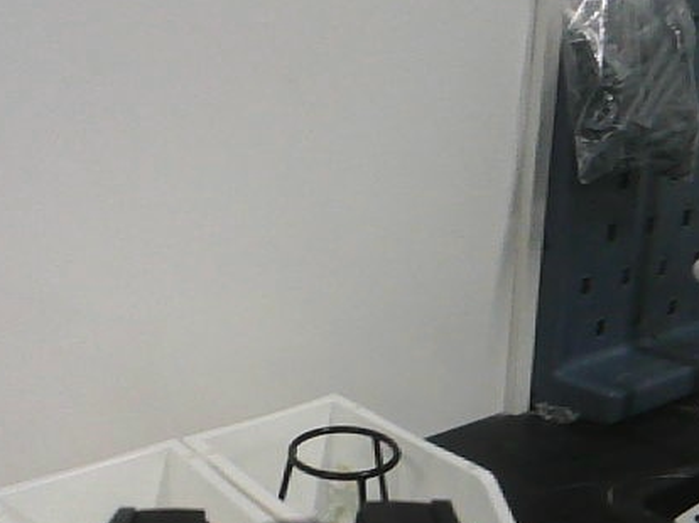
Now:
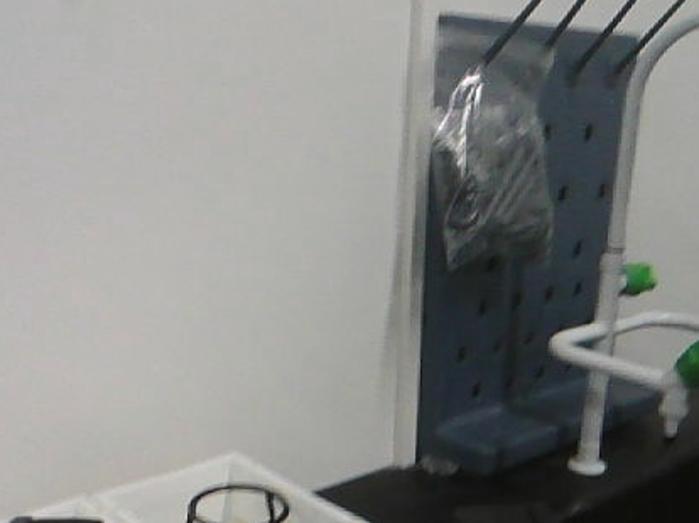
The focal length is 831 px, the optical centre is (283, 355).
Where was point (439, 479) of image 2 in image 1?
[558, 427]
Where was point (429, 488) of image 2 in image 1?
[549, 436]
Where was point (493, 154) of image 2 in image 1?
[636, 47]
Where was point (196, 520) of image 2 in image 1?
[296, 465]
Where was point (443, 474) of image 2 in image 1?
[561, 422]
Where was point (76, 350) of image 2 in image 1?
[162, 280]
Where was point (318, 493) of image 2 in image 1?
[428, 439]
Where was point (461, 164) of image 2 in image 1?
[599, 59]
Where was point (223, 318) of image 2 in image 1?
[321, 244]
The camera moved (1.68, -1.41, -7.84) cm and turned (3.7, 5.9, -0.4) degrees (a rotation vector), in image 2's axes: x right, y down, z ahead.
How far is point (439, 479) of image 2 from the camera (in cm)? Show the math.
In image 1: (558, 427)
Lens distortion: small
With the camera's turn undone = (558, 427) rotated by (-3.7, -5.9, 0.4) degrees = (467, 480)
Parallax in x = 467 - 439 = 28 px
Pixels from centre = 467 - 283 = 184 px
Depth = (focal length * move right - pixels from centre * move ahead) / parallax = (831 * 1.68 - 184 * (-7.84)) / 28 = (1396.08 - (-1442.56)) / 28 = 2838.64 / 28 = 101.4 cm
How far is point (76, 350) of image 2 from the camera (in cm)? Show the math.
In image 1: (162, 280)
Lens distortion: small
With the camera's turn undone = (162, 280) rotated by (-3.7, -5.9, 0.4) degrees = (74, 332)
Parallax in y = 332 - 350 = -18 px
Pixels from centre = 332 - 355 = -23 px
Depth = (focal length * move down - pixels from centre * move ahead) / parallax = (831 * (-1.41) - (-23) * (-7.84)) / (-18) = (-1171.71 - 180.32) / (-18) = -1352.03 / (-18) = 75.1 cm
